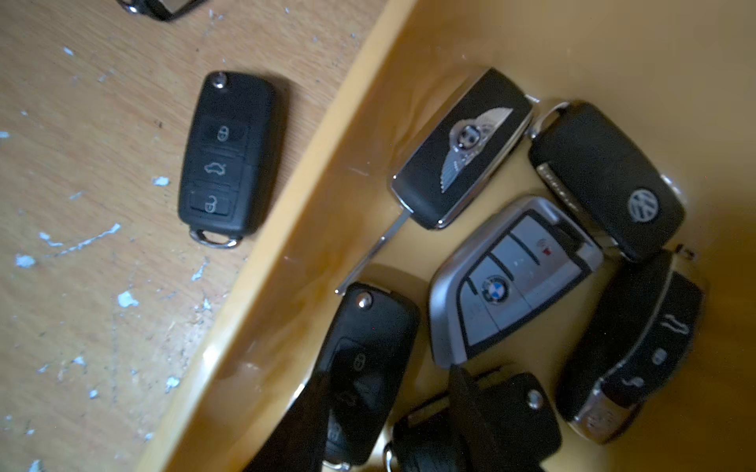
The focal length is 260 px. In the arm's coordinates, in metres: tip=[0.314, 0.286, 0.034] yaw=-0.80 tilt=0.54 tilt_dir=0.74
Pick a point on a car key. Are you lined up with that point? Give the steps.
Car key: at (371, 359)
Going straight down, the gripper lands at: (384, 377)
Gap right in the image ~ -0.004 m
Gap up in the image ~ 0.007 m
Image right, in the arm's axes = (cos(yaw), sin(yaw)) = (cos(-0.80), sin(-0.80)) = (0.697, -0.717)
Image up, in the arm's axes = (-sin(yaw), cos(yaw)) = (0.717, 0.697)
Move = gap right * image right + gap up * image up = -0.004 * (0.697, -0.717) + 0.007 * (0.717, 0.697) = (0.002, 0.008) m
New position = tip + move = (0.314, 0.286) + (0.002, 0.008) = (0.316, 0.294) m
Length of the move = sqrt(0.002**2 + 0.008**2) = 0.008 m
Lined up (within 0.02 m)? 0.008 < 0.02, so yes
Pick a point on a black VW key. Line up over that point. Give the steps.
Black VW key: at (605, 180)
Going straight down, the gripper lands at: (384, 377)
Gap right in the image ~ 0.087 m
Gap up in the image ~ 0.071 m
Image right, in the arm's axes = (cos(yaw), sin(yaw)) = (cos(-0.80), sin(-0.80)) = (0.697, -0.717)
Image up, in the arm's axes = (-sin(yaw), cos(yaw)) = (0.717, 0.697)
Move = gap right * image right + gap up * image up = 0.087 * (0.697, -0.717) + 0.071 * (0.717, 0.697) = (0.112, -0.013) m
New position = tip + move = (0.314, 0.286) + (0.112, -0.013) = (0.426, 0.273) m
Length of the move = sqrt(0.112**2 + (-0.013)**2) = 0.113 m
Lined up before the move (within 0.02 m)? 0.113 >= 0.02, so no
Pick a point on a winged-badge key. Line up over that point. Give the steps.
Winged-badge key: at (462, 151)
Going straight down, the gripper lands at: (384, 377)
Gap right in the image ~ 0.030 m
Gap up in the image ~ 0.081 m
Image right, in the arm's axes = (cos(yaw), sin(yaw)) = (cos(-0.80), sin(-0.80)) = (0.697, -0.717)
Image up, in the arm's axes = (-sin(yaw), cos(yaw)) = (0.717, 0.697)
Move = gap right * image right + gap up * image up = 0.030 * (0.697, -0.717) + 0.081 * (0.717, 0.697) = (0.079, 0.035) m
New position = tip + move = (0.314, 0.286) + (0.079, 0.035) = (0.393, 0.321) m
Length of the move = sqrt(0.079**2 + 0.035**2) = 0.086 m
Lined up before the move (within 0.02 m)? 0.086 >= 0.02, so no
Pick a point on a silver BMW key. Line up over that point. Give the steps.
Silver BMW key: at (512, 282)
Going straight down, the gripper lands at: (384, 377)
Gap right in the image ~ 0.050 m
Gap up in the image ~ 0.034 m
Image right, in the arm's axes = (cos(yaw), sin(yaw)) = (cos(-0.80), sin(-0.80)) = (0.697, -0.717)
Image up, in the arm's axes = (-sin(yaw), cos(yaw)) = (0.717, 0.697)
Move = gap right * image right + gap up * image up = 0.050 * (0.697, -0.717) + 0.034 * (0.717, 0.697) = (0.059, -0.012) m
New position = tip + move = (0.314, 0.286) + (0.059, -0.012) = (0.373, 0.274) m
Length of the move = sqrt(0.059**2 + (-0.012)**2) = 0.060 m
Lined up before the move (within 0.02 m)? 0.060 >= 0.02, so no
